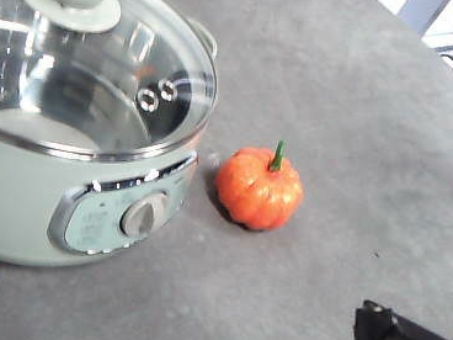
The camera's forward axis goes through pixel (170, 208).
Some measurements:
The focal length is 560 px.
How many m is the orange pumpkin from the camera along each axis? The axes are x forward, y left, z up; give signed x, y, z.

(0.523, -0.082, 0.023)

